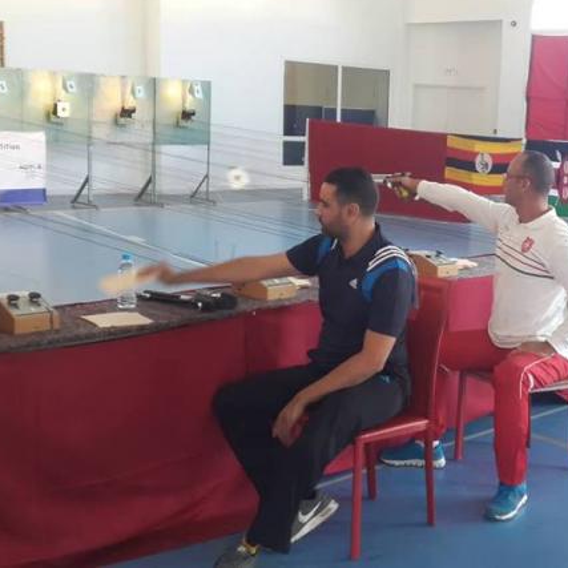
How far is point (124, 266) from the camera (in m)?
2.96
